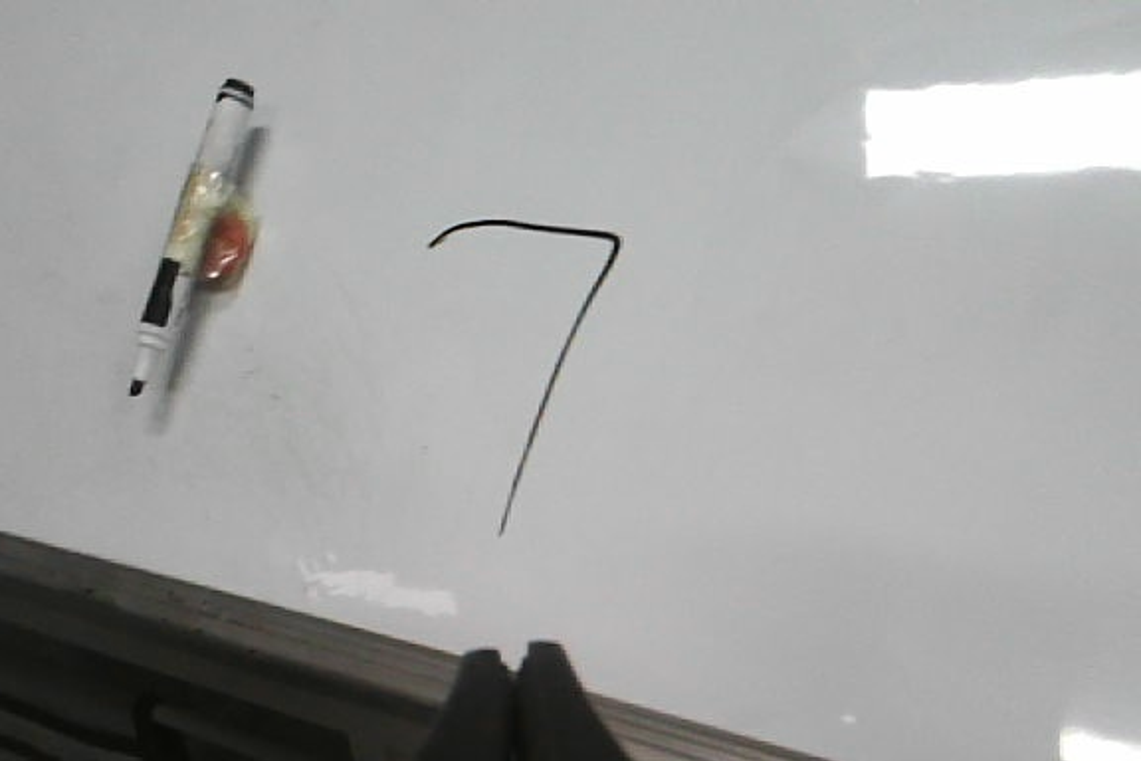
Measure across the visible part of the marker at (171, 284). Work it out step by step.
Actual span ≈ 13.8 cm
Opposite edges: (131, 395), (246, 84)
Span in the image = √((246 − 131)² + (395 − 84)²) = 332 px
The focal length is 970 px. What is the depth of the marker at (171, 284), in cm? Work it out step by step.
Distance = focal length × actual span ÷ span in the image = 970 × 13.8 ÷ 332 = 40.3 cm
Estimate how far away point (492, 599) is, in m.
0.335
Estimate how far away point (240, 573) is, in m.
0.385
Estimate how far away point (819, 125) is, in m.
0.316
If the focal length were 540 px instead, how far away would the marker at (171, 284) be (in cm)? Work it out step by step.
Distance = focal length × actual span ÷ span in the image = 540 × 13.8 ÷ 332 = 22.4 cm
